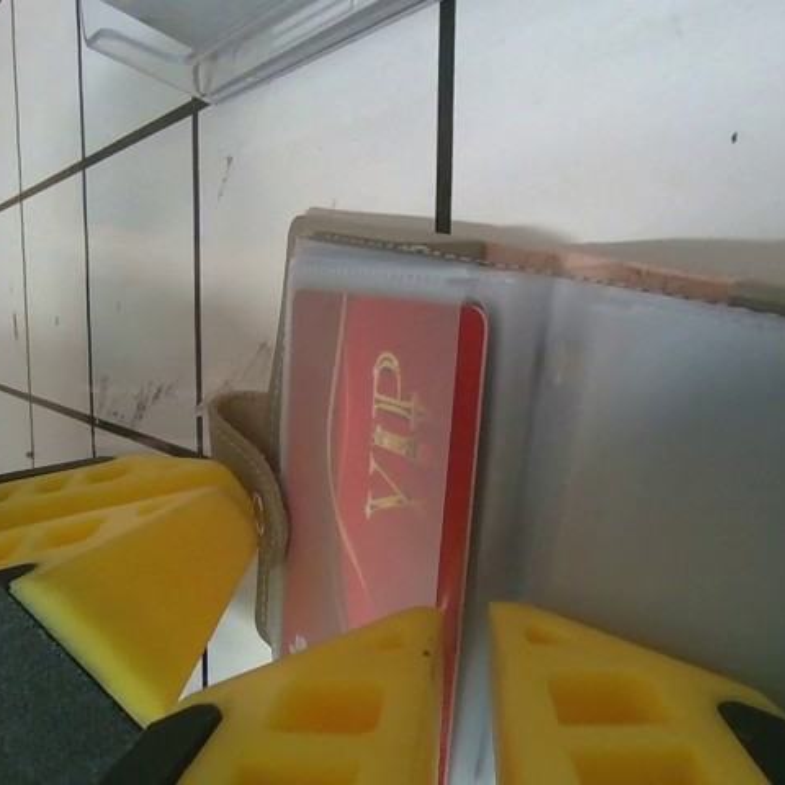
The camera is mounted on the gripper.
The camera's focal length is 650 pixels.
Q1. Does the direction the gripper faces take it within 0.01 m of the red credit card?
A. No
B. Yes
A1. A

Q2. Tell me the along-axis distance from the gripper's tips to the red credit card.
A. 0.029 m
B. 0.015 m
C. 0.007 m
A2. A

